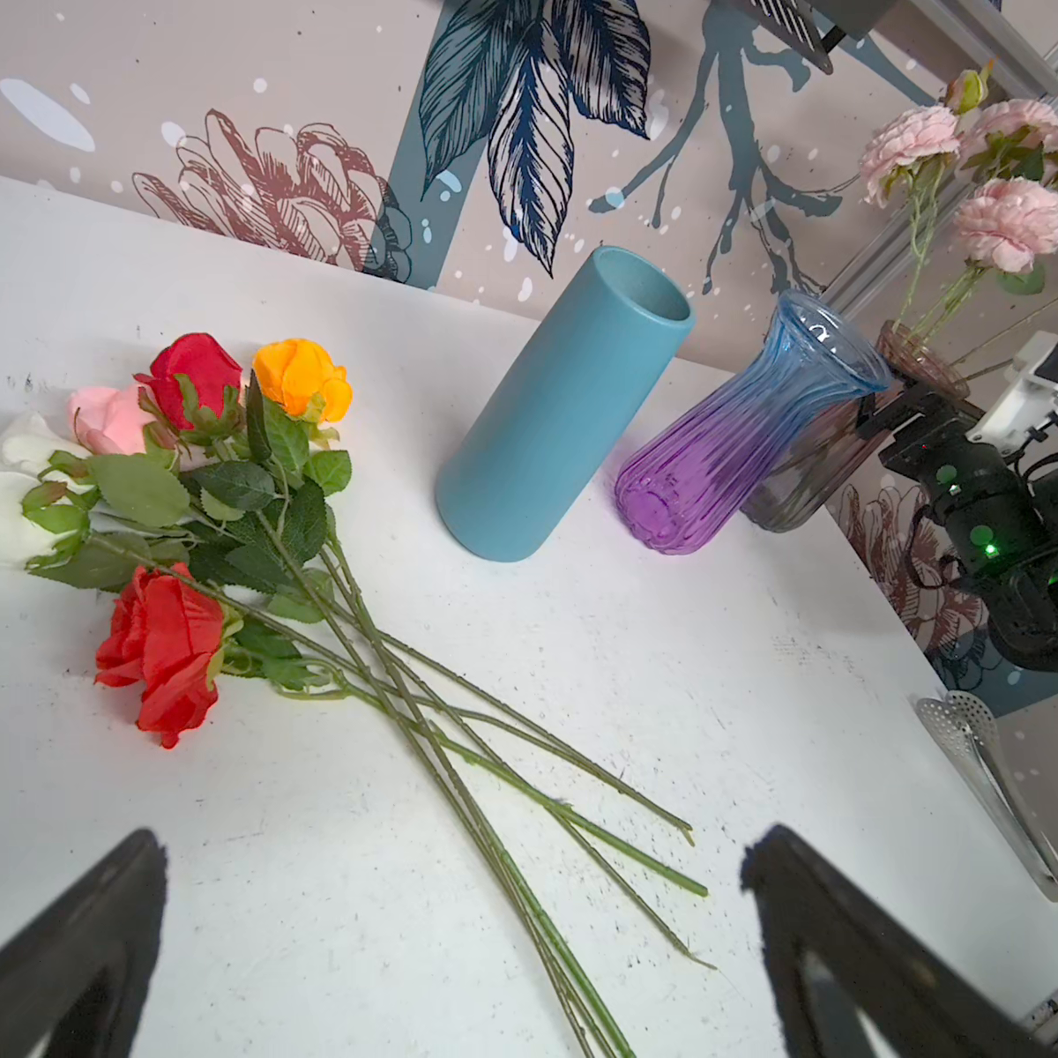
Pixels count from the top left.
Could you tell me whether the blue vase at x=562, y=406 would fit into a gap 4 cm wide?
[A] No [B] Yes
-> [A]
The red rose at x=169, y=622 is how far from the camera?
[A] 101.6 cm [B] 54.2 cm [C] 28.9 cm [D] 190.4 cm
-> [C]
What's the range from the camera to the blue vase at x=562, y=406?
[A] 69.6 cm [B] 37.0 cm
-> [B]
